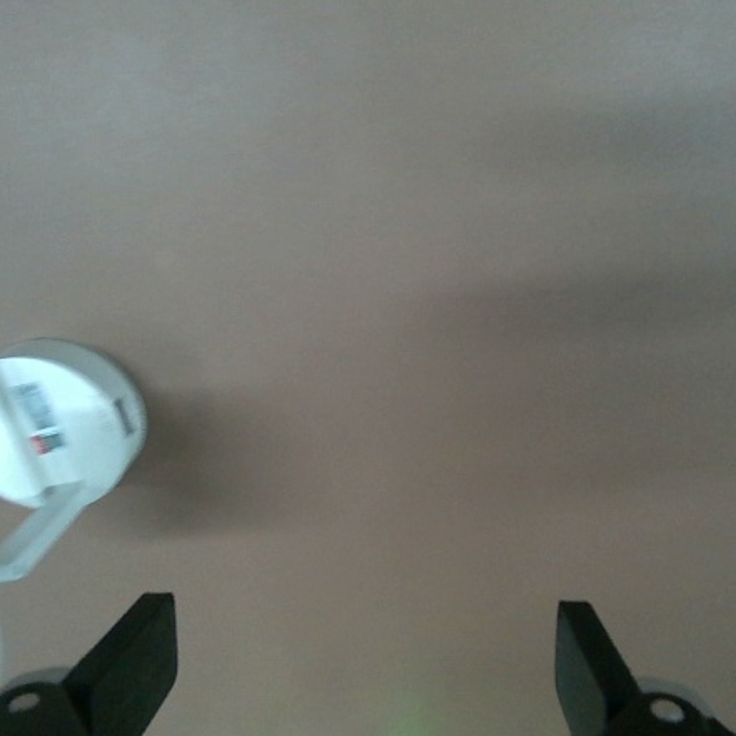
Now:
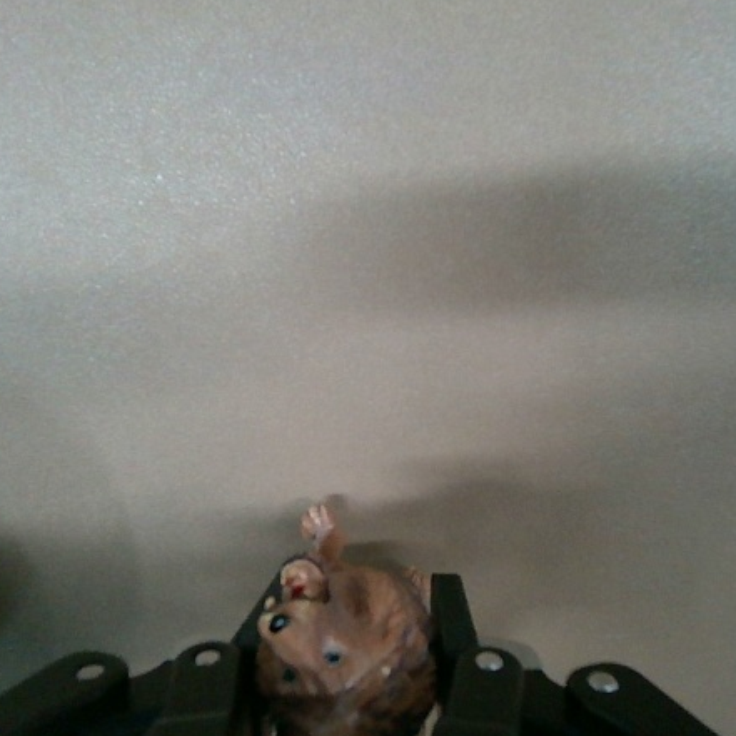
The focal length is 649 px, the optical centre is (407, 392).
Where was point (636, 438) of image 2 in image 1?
[405, 358]
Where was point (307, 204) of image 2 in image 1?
[282, 272]
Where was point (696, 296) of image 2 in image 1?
[423, 307]
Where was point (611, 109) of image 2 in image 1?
[389, 244]
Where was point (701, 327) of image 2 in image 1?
[426, 319]
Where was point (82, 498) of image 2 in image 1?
[193, 378]
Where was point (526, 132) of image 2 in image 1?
[360, 250]
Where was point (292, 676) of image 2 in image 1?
moved
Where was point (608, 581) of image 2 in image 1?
[398, 412]
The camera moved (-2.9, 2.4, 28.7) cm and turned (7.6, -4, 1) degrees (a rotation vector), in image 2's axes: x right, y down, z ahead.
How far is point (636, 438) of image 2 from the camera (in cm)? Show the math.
Same point in image 1: (405, 358)
Lens distortion: small
Corrected for the turn = (405, 358) rotated by (-7.6, 4, -1) degrees = (451, 444)
Disparity in x = 451 - 636 = -185 px
Pixels from centre = 451 - 407 = 44 px
Depth = (focal length * move right - pixels from centre * move ahead) / disparity = (649 * (-2.9) - 44 * 28.7) / (-185) = (-1882.1 - 1262.8) / (-185) = -3144.9 / (-185) = 17.0 cm
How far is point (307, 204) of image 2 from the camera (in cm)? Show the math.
Same point in image 1: (282, 272)
Lens distortion: small
Corrected for the turn = (282, 272) rotated by (-7.6, 4, -1) degrees = (329, 362)
Disparity in y = 362 - 204 = 158 px
Pixels from centre = 362 - 392 = -30 px
Depth = (focal length * move down - pixels from centre * move ahead) / disparity = (649 * 2.4 - (-30) * 28.7) / 158 = (1557.6 - (-861)) / 158 = 2418.6 / 158 = 15.3 cm
